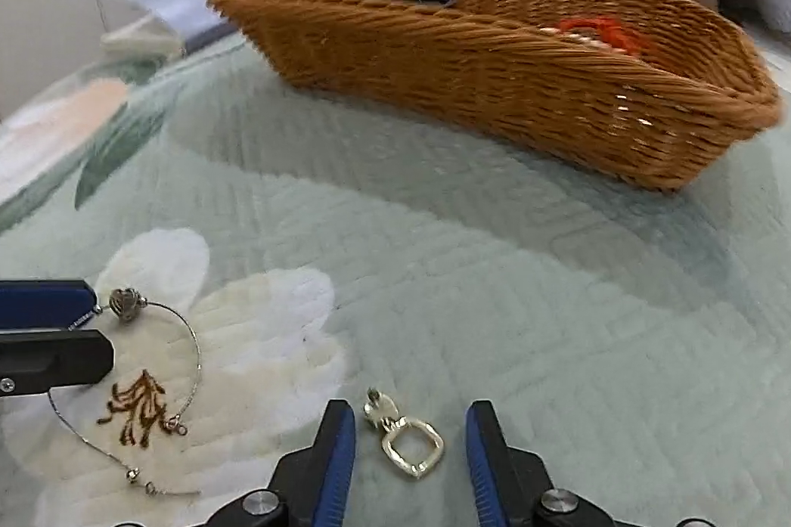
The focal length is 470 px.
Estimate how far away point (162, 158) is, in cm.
20.7
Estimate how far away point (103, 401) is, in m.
0.124
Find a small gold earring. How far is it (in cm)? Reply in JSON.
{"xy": [407, 442], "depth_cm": 12.0}
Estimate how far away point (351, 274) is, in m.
0.156
